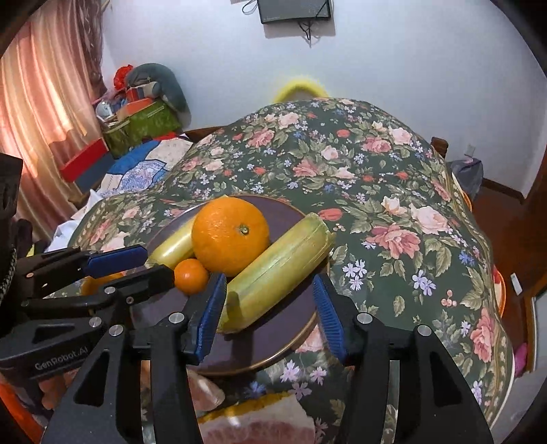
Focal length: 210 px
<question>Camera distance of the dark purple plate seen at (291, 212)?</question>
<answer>~212 millimetres</answer>
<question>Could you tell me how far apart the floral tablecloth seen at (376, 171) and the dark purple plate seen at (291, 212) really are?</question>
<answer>~210 millimetres</answer>
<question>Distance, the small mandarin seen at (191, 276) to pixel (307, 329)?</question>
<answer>~103 millimetres</answer>
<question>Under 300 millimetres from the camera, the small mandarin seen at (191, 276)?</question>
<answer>Yes</answer>
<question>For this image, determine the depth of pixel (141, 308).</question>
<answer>~167 millimetres</answer>
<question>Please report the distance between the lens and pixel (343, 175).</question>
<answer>~341 millimetres</answer>
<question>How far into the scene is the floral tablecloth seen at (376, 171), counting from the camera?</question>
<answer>~319 millimetres</answer>
